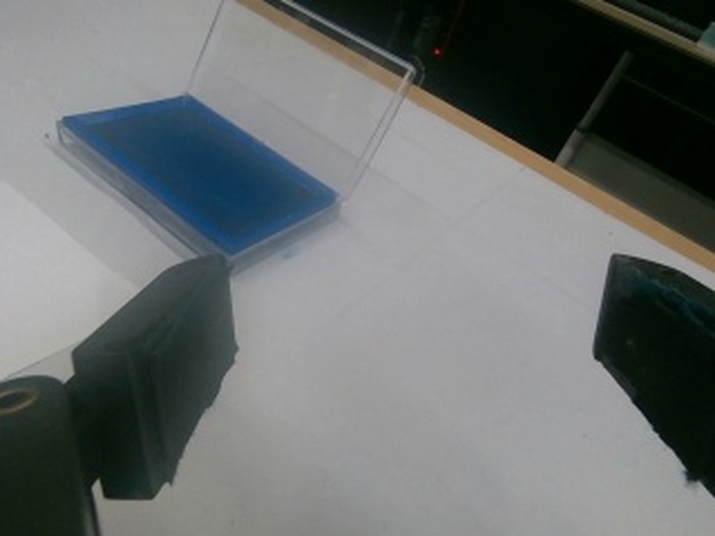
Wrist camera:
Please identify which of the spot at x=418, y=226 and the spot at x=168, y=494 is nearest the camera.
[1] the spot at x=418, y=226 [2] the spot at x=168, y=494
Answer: 2
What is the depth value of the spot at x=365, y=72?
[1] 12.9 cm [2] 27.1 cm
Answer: 2
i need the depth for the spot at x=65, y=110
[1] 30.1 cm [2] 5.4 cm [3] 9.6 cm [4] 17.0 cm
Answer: 1
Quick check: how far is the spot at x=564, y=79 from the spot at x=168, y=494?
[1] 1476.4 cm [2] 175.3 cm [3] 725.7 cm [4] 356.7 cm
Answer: 2
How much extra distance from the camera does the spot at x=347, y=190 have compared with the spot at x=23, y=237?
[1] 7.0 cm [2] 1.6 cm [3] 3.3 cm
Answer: 1
